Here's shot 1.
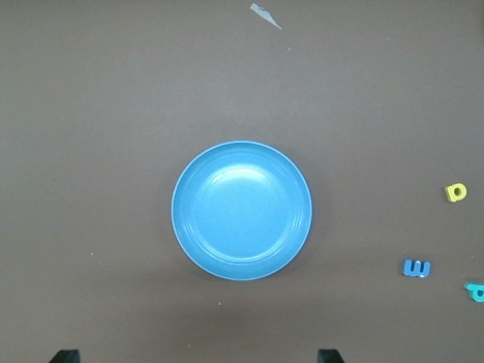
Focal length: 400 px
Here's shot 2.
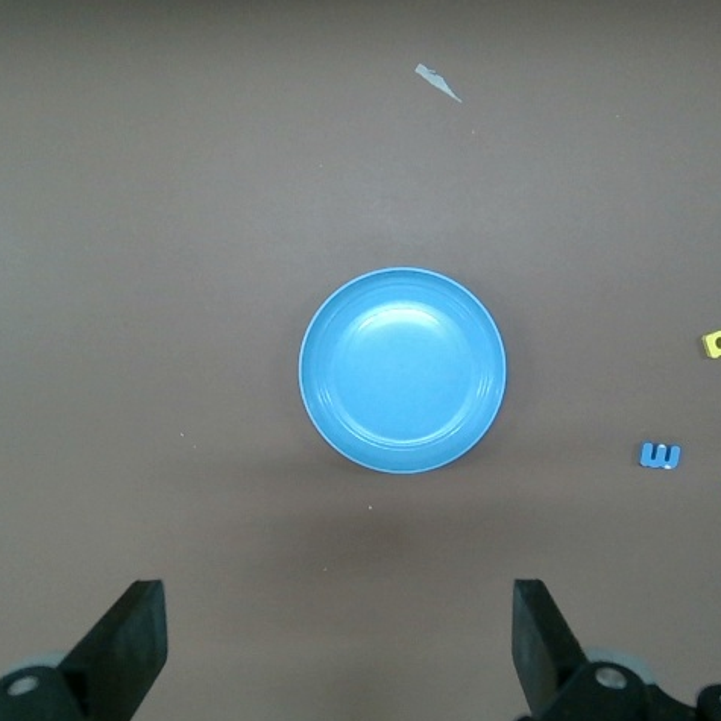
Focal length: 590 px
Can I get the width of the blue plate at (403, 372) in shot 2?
I'd estimate 199 mm.

